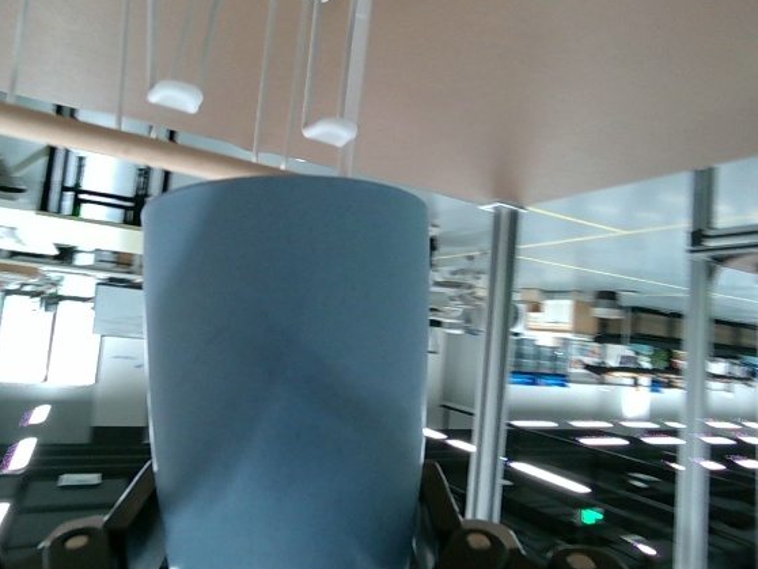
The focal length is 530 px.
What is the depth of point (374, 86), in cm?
52.6
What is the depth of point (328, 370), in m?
0.11
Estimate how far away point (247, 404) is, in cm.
10.7
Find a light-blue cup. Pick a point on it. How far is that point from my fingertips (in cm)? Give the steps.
Where the fingertips would meet: pixel (294, 479), depth ~ 16.4 cm
Light-blue cup: pixel (288, 281), depth ~ 10.4 cm
Forward = object depth - fingertip depth = 10.4 - 16.4 = -6.0 cm
Right of the fingertips ~ 0.3 cm
Down from the fingertips ~ -6.2 cm
Total distance = sqrt(forward**2 + right**2 + down**2) = sqrt((-6.0)**2 + 0.3**2 + (-6.2)**2) = 8.6 cm
